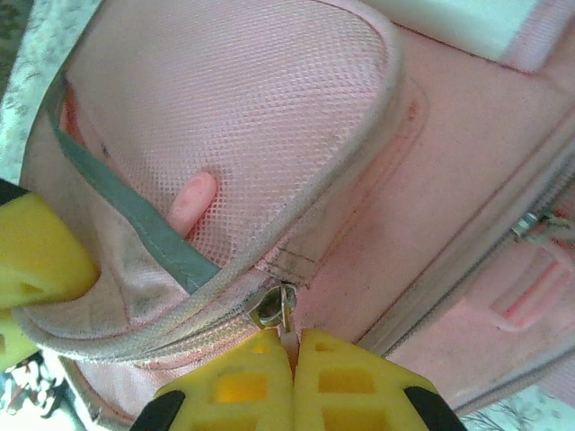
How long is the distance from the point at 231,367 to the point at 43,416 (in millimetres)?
446

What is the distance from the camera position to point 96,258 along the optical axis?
0.119 m

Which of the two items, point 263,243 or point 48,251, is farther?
point 48,251

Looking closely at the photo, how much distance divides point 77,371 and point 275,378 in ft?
0.322

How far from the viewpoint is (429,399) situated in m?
0.059

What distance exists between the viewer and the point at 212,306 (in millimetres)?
88

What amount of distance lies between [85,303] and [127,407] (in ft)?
0.133

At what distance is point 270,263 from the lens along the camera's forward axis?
8.6cm

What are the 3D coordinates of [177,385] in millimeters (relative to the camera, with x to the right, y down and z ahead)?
(-21, 32, 65)

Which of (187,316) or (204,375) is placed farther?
(187,316)

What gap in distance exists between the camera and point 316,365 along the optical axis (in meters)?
0.071

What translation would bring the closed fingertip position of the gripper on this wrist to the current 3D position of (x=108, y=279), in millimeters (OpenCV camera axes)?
(-59, -15, 17)

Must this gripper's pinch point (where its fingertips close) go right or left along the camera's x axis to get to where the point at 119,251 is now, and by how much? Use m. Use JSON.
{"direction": "left", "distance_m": 0.057}

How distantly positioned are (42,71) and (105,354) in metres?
0.480

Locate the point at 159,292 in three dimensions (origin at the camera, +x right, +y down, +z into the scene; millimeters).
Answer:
(-37, 22, 98)

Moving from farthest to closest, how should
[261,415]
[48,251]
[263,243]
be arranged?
[48,251]
[263,243]
[261,415]

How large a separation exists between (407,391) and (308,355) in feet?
0.072

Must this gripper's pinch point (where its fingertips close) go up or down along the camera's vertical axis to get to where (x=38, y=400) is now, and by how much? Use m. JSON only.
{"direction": "down", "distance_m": 0.172}

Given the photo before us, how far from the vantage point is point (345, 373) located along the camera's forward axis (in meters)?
0.071

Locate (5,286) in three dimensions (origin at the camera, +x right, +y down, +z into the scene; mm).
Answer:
(-83, 21, 101)

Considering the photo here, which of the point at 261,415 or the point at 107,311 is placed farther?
the point at 107,311

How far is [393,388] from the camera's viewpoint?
6.2 centimetres

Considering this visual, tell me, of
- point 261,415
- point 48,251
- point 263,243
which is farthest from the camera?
point 48,251

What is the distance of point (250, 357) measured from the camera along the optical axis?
0.246 feet

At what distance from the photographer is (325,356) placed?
7.5 centimetres

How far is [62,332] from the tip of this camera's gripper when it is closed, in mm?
70
